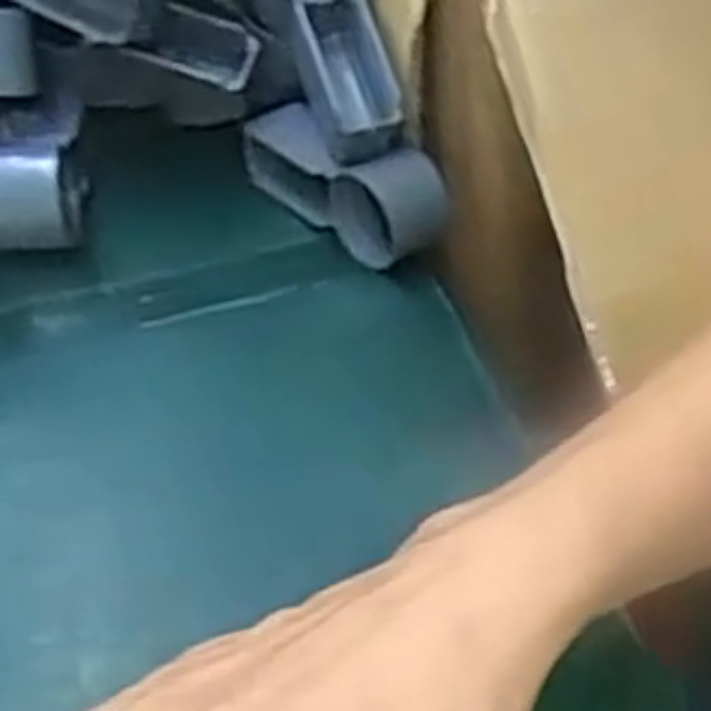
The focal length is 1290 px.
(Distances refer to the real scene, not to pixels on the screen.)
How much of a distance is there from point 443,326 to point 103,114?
0.193 metres

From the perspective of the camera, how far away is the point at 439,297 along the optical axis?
507 millimetres

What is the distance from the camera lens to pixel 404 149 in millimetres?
511

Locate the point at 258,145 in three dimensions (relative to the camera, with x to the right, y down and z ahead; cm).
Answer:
(-3.8, -8.5, 54.9)

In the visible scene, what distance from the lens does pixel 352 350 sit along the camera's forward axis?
493mm

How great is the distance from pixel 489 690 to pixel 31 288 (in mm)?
290

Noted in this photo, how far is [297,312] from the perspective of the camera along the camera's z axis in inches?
20.15

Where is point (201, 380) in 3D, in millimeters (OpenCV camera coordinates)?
(-56, 10, 490)

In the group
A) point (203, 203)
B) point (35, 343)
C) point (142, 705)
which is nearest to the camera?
point (142, 705)

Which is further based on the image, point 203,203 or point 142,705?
point 203,203

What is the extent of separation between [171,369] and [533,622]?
0.750 feet

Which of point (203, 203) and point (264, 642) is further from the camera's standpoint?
point (203, 203)

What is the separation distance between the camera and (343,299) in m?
0.509

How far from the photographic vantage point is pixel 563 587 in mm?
308

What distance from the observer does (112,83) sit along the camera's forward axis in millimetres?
584

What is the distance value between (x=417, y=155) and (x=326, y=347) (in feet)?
0.273

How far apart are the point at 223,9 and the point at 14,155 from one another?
9.9 centimetres

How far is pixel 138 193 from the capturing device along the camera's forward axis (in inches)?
22.27

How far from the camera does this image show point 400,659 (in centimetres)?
29.5

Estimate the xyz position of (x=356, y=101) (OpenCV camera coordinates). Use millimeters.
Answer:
(2, -101, 536)

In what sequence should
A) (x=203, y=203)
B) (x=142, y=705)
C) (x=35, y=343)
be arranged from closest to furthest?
(x=142, y=705)
(x=35, y=343)
(x=203, y=203)

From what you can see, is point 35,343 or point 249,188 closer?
point 35,343

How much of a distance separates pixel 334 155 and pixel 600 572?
0.247 metres
